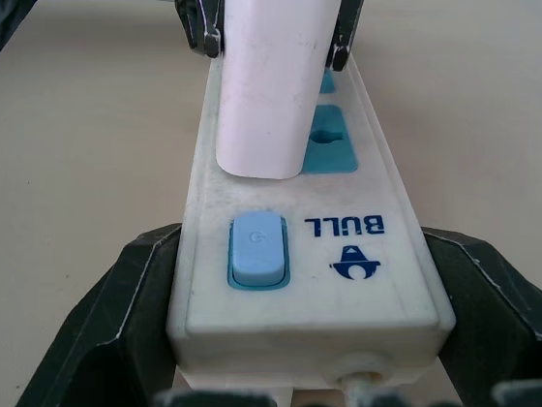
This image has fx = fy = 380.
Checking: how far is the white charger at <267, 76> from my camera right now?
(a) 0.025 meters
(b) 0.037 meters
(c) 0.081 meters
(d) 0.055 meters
c
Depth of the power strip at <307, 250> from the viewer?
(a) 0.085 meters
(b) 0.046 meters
a
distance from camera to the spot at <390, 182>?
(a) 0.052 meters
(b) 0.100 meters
b
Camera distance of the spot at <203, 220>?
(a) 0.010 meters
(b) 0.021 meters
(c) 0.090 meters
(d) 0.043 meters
c
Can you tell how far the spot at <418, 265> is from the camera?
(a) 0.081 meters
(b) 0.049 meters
a
